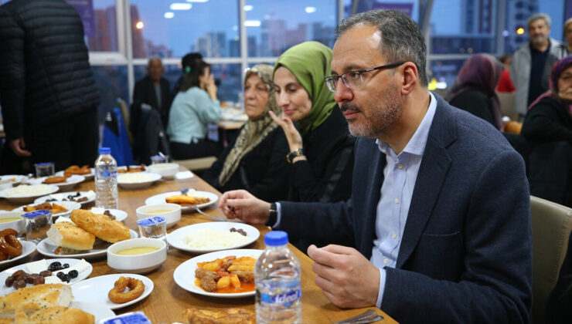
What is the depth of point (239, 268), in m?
1.20
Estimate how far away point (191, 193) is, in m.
2.07
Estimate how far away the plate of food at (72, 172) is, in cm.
260.2
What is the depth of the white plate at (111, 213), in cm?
175.4
